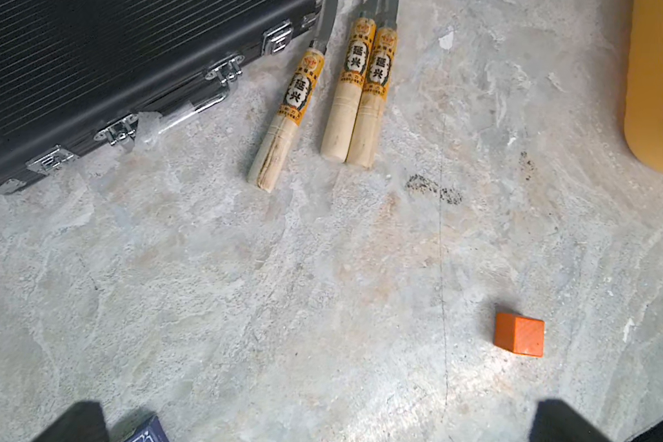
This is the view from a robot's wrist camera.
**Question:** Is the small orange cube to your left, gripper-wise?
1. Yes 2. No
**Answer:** 2. No

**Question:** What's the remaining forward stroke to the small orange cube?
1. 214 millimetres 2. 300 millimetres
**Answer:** 1. 214 millimetres

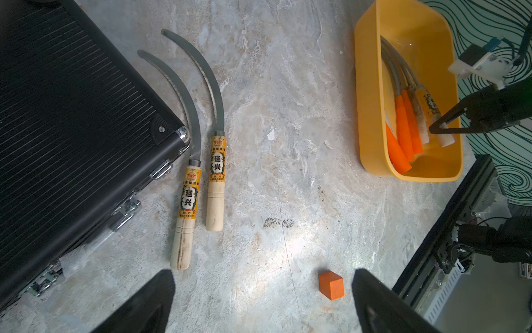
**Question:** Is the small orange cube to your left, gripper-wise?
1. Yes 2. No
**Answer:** 2. No

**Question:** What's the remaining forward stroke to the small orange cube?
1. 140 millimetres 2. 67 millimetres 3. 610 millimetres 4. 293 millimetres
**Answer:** 1. 140 millimetres

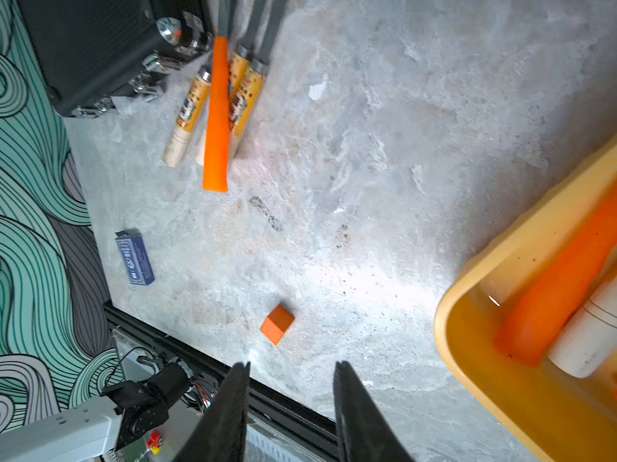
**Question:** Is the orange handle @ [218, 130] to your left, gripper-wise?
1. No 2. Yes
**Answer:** 2. Yes

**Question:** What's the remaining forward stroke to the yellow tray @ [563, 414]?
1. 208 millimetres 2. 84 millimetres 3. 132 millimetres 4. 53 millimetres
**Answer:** 4. 53 millimetres

